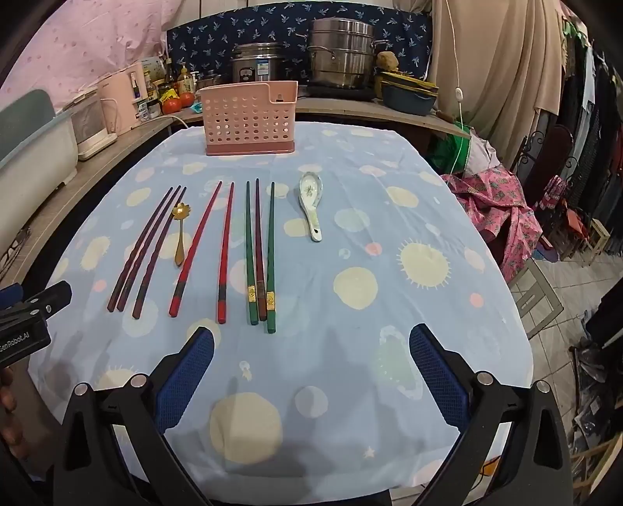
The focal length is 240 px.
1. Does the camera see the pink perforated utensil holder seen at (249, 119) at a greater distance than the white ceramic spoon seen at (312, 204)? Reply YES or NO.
YES
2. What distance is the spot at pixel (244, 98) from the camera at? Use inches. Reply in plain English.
13.8 in.
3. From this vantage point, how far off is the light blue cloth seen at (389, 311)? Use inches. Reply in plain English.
Close to 8.5 in.
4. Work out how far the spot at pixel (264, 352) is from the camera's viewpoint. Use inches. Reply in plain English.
7.3 in or so.
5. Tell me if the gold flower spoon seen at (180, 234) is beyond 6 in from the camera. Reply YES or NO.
YES
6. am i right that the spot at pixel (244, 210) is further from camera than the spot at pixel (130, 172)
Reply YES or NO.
NO
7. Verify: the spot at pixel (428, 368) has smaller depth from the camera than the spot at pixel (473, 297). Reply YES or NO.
YES
